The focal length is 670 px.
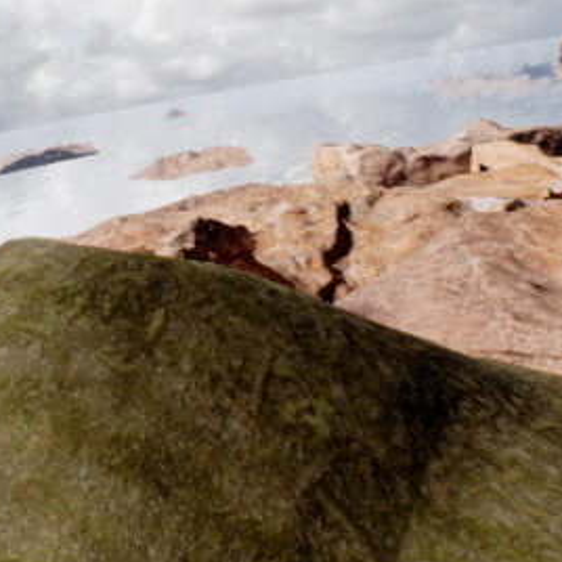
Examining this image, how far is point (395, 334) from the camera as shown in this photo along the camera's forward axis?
2239 centimetres

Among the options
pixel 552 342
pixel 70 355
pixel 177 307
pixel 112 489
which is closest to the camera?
pixel 112 489

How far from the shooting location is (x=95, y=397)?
46.1 ft

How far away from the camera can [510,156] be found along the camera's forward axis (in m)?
84.1

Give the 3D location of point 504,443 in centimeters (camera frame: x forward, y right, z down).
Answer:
(1837, 502, 367)

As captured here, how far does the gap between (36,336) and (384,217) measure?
171 feet

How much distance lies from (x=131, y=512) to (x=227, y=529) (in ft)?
5.53

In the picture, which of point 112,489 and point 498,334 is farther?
point 498,334

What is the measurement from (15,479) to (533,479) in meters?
11.2

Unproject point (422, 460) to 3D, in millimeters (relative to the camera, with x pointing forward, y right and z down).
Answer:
(16375, 2815, 3718)

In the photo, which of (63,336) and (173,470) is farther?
(63,336)

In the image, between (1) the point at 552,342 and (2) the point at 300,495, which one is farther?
(1) the point at 552,342

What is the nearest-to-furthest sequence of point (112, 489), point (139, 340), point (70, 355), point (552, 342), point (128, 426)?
point (112, 489) < point (128, 426) < point (70, 355) < point (139, 340) < point (552, 342)

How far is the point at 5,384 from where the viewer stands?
14.2 m

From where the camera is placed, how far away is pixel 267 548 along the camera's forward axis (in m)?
12.5

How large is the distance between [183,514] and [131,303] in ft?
18.8

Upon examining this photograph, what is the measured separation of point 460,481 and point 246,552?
18.4ft

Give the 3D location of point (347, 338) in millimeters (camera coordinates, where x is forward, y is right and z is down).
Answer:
(19682, 1590, 1450)

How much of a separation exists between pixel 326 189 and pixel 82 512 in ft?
200

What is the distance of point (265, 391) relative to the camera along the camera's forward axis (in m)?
15.8

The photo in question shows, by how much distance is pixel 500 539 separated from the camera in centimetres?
1450

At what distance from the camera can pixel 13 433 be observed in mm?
13260

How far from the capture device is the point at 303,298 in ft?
70.7
